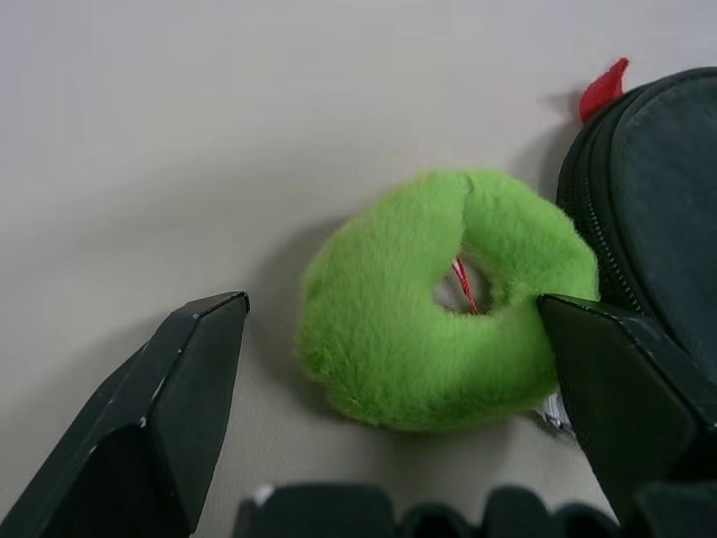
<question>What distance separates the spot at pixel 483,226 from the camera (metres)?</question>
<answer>0.101 m</answer>
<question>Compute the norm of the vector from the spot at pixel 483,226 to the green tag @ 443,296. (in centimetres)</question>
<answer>2.5 cm</answer>
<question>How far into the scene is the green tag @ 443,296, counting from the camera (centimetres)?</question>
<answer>11.8 cm</answer>
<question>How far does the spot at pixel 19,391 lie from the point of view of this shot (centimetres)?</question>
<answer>8.8 cm</answer>
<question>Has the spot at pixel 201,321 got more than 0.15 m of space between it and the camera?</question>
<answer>no</answer>
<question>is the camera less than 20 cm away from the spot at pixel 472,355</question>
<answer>yes</answer>
